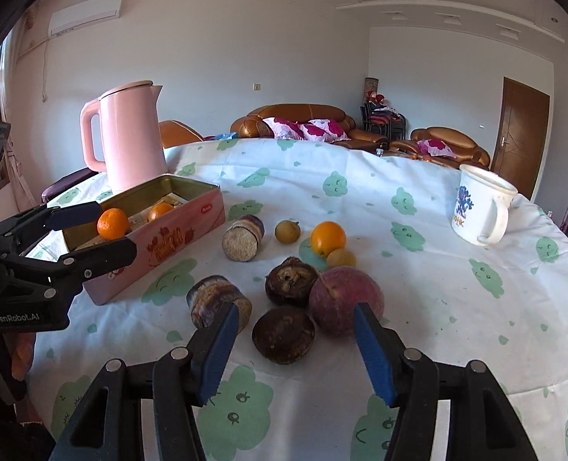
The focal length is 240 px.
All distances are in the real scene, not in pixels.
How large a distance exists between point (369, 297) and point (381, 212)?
222 millimetres

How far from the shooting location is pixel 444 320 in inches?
6.18

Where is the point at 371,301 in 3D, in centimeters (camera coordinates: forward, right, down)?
(13.4, 5.3, 4.3)

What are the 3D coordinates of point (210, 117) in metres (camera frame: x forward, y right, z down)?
(2.437, -0.847, -1.310)

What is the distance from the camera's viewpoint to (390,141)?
3.400m

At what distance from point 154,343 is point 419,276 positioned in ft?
0.800

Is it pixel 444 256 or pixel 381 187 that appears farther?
pixel 381 187

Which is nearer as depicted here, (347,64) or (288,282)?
(288,282)

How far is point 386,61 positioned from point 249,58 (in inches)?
106.50

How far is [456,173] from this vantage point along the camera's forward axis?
0.356 m

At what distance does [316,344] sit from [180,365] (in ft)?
0.360

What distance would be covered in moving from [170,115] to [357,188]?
2486 millimetres

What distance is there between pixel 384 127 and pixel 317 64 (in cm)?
148.0

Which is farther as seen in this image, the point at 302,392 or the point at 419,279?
the point at 419,279

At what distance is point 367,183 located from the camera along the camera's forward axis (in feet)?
1.277

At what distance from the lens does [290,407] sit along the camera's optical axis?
0.366ft

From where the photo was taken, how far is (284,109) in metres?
2.751

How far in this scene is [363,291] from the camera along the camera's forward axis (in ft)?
0.444

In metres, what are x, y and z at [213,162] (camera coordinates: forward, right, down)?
(0.475, -0.148, -0.145)

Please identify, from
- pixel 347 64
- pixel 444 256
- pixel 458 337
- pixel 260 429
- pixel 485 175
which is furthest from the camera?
pixel 347 64

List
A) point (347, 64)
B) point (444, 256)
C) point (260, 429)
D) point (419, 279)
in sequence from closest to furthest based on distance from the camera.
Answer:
point (260, 429), point (419, 279), point (444, 256), point (347, 64)

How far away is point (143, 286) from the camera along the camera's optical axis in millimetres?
198

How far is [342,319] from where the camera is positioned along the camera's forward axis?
5.22 inches
